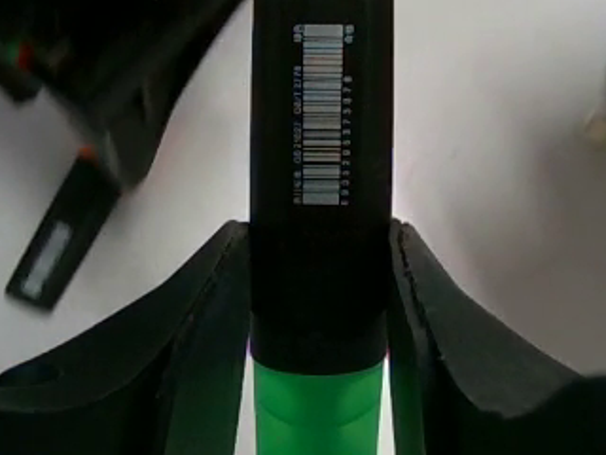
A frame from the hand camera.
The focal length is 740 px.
(1) Depth to point (472, 35), please.
Solution: Approximately 405 mm
(2) Could you check which is nearer to the camera, point (421, 287) or point (88, 82)?
Solution: Point (421, 287)
(3) How much farther from the camera is point (519, 273) than point (0, 25)?
Solution: Approximately 139 mm
(4) does point (406, 207) sit further than 200 mm away from the lens
Answer yes or no.
Solution: Yes
(5) Roughly how far is point (88, 82) from point (141, 40) in the actual scene?
Solution: Approximately 23 mm
(6) What's the length of the vector from point (519, 273) to point (406, 207)?
Solution: Approximately 68 mm
(7) Where along the depth axis is point (141, 40), counting from the camera?
Solution: Approximately 250 mm
(8) Estimate how far point (0, 25) lies from point (421, 287) in the physical scene.
Solution: Approximately 191 mm
